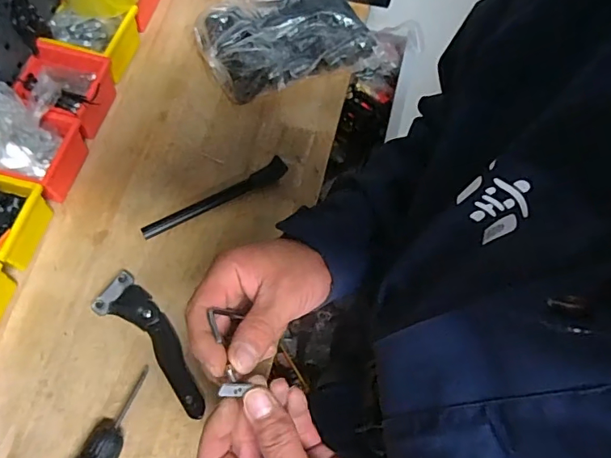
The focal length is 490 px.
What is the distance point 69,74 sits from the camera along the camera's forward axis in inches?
26.68

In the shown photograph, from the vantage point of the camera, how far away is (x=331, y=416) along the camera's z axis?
0.48 meters

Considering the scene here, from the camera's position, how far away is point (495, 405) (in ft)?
0.84

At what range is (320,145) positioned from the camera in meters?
0.71

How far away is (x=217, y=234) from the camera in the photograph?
0.65 m

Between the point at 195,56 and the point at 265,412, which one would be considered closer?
the point at 265,412

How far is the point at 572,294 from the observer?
0.22 meters

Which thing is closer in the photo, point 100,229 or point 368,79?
point 100,229

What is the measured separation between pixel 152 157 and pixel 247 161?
137mm

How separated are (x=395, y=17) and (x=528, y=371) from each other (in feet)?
2.47

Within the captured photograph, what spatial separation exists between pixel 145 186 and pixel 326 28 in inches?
13.83

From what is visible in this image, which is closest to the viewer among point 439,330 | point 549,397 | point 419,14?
point 549,397

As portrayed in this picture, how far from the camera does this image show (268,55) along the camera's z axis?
27.55 inches

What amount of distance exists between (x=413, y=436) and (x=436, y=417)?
0.02 metres

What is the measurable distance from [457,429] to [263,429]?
0.11 meters

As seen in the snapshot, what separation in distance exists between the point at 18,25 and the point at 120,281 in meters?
0.38

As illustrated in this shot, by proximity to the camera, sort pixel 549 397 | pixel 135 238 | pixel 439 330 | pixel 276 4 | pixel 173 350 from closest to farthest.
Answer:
pixel 549 397, pixel 439 330, pixel 173 350, pixel 135 238, pixel 276 4

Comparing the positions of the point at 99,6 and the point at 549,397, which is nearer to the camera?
the point at 549,397

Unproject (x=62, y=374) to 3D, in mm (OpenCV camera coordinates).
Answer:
(-289, 173, 555)

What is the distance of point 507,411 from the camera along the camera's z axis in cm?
24.9

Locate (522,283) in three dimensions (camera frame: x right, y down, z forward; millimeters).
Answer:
(104, 27, 245)

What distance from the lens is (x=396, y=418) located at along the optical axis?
0.32 meters

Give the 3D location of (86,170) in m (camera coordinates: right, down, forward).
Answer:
(-0.304, -0.081, 0.651)
